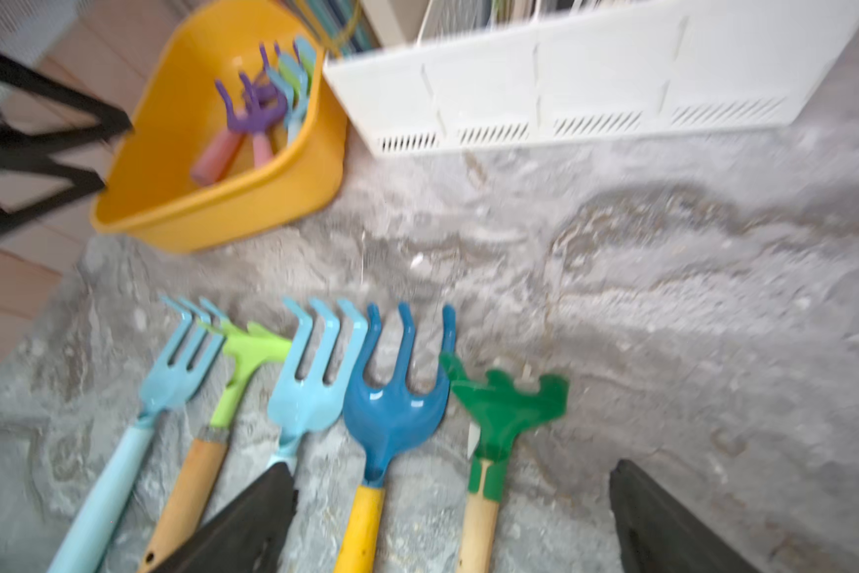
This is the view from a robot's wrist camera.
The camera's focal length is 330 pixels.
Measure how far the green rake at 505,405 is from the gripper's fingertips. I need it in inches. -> roughly 4 inches
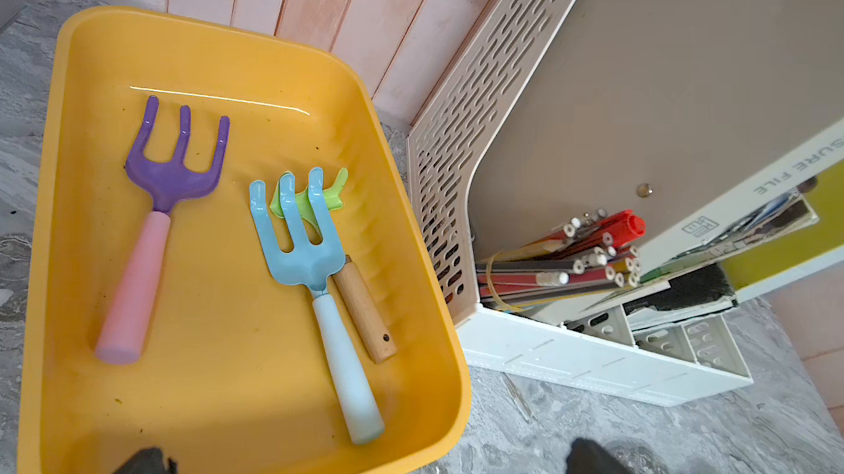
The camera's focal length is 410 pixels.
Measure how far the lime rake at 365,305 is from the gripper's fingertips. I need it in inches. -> roughly 9 inches
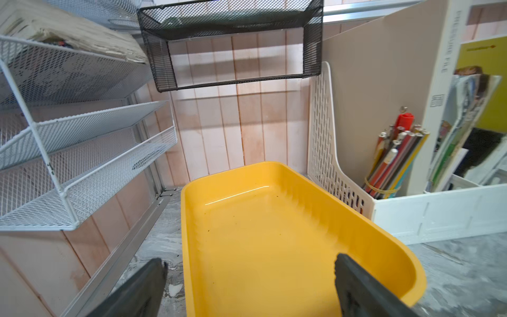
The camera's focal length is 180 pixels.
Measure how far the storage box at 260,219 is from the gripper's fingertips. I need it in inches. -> roughly 11 inches
